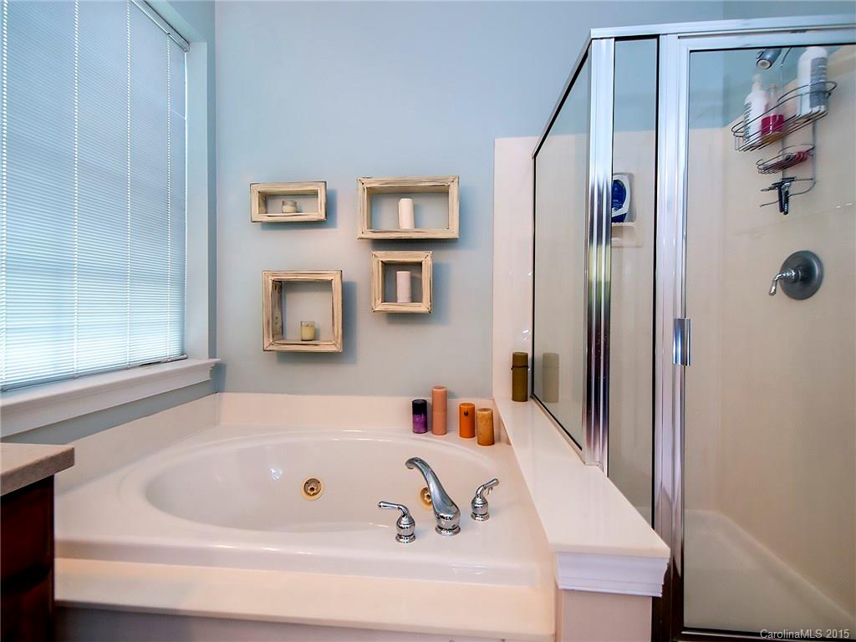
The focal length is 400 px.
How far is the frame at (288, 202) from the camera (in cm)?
207.9
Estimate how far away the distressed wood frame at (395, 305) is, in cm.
202.2
